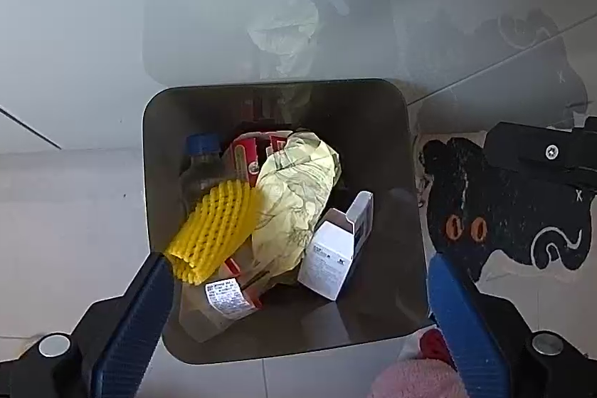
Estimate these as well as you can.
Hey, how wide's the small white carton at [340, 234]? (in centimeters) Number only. 4.1
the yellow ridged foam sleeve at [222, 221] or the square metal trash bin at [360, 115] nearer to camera yellow ridged foam sleeve
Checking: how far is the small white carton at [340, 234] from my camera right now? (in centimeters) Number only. 35.5
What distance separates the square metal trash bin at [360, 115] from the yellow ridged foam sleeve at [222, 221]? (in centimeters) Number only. 14.8
